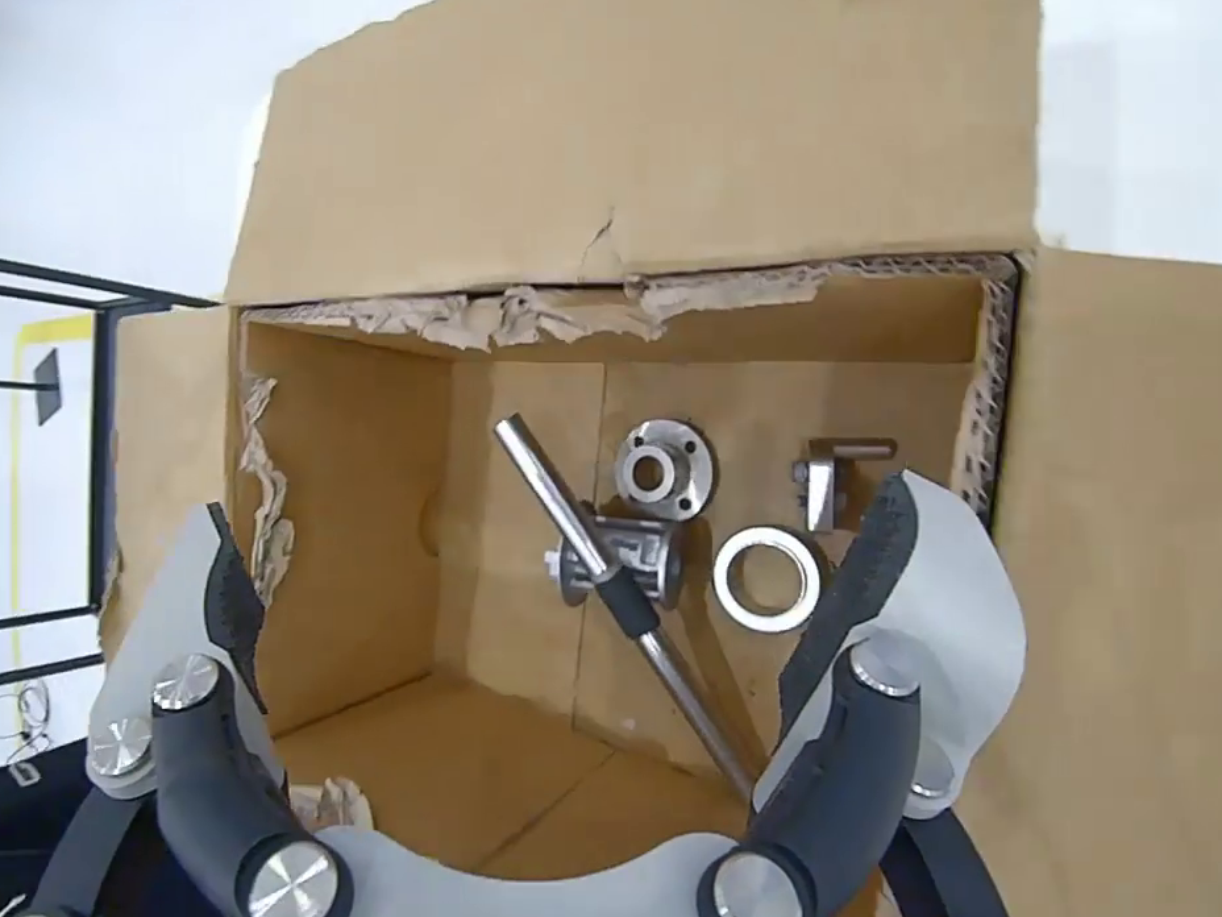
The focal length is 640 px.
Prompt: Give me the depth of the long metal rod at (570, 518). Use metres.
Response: It's 0.303 m away.

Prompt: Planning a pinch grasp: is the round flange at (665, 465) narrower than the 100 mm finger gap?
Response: yes

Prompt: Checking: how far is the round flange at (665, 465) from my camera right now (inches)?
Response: 12.8 in or so.

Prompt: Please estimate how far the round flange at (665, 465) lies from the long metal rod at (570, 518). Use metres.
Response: I'd say 0.059 m.

